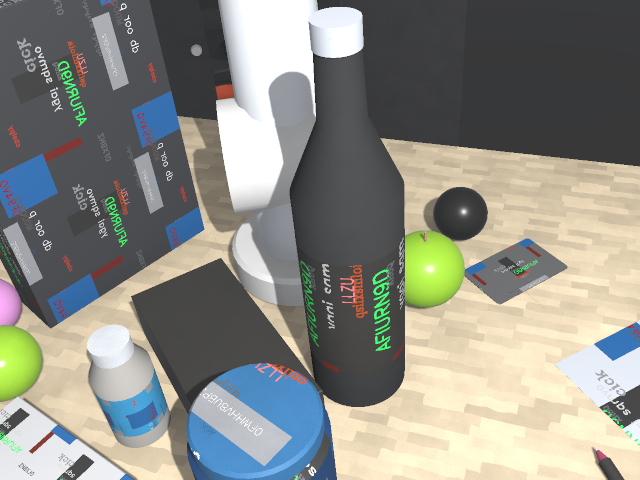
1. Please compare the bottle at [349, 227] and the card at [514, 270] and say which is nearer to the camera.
The bottle
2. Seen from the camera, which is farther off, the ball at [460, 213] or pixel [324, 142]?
The ball at [460, 213]
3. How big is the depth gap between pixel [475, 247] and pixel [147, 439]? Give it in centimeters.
Approximately 15.1 centimeters
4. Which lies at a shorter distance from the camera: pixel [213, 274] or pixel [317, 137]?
Pixel [317, 137]
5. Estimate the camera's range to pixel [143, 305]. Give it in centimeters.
Approximately 57.7 centimeters
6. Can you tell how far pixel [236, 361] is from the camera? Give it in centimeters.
Approximately 52.1 centimeters
